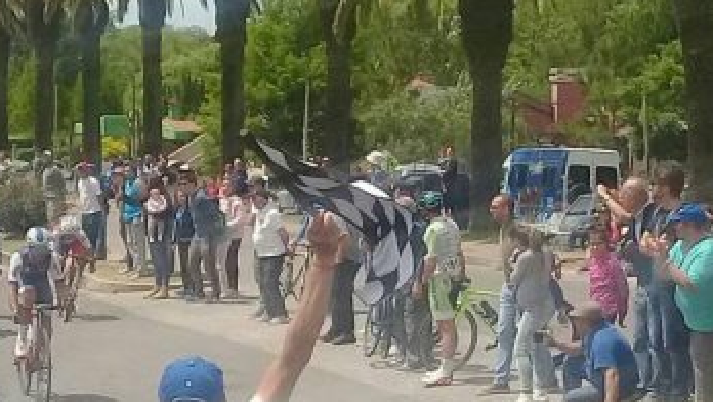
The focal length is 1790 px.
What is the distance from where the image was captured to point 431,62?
61382 mm

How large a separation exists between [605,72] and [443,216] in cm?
3816

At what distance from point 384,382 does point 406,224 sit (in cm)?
967

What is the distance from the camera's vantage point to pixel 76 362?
55.5ft

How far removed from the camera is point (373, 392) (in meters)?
14.7

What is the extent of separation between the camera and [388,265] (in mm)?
5522

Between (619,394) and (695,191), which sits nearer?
(619,394)

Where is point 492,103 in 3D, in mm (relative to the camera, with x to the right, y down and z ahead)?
(2541, -1820, 33626)

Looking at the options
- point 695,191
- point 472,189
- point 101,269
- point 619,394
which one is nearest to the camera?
point 619,394

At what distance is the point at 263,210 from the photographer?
1891 cm

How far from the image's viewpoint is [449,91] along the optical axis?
54.6 meters

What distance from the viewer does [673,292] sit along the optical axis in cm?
1195

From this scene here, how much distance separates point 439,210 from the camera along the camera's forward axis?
53.9 feet

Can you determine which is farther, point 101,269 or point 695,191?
point 101,269

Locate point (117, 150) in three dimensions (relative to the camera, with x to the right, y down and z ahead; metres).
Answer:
(-7.97, -1.68, 59.30)

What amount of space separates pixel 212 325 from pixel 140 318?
132cm

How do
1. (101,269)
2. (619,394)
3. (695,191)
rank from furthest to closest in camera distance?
(101,269) → (695,191) → (619,394)

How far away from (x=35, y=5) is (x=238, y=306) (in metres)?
21.5

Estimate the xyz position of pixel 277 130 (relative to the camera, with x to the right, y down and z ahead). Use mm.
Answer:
(-2667, -2387, 60278)

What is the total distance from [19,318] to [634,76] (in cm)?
4010

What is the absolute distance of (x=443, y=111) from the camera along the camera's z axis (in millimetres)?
52256

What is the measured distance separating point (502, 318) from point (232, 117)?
23.7 m
